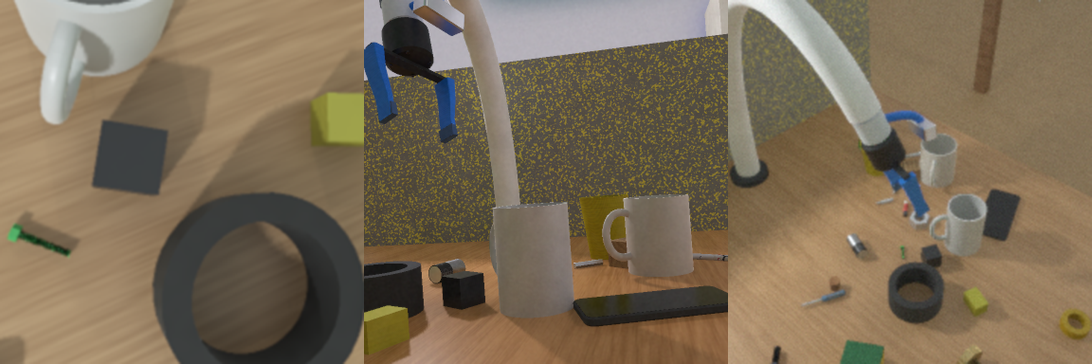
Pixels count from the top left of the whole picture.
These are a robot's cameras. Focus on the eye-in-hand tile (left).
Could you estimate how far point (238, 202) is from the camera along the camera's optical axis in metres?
0.280

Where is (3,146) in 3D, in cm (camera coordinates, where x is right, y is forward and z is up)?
(-9.3, 31.2, 1.9)

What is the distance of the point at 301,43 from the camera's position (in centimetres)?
33.8

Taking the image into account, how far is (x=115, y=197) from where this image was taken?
319mm

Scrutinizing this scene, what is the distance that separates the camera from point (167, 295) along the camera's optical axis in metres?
0.273

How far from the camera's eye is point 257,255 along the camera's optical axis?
0.329 metres

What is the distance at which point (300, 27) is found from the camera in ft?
1.110

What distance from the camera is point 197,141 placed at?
12.87 inches

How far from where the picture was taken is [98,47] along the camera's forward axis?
262 mm
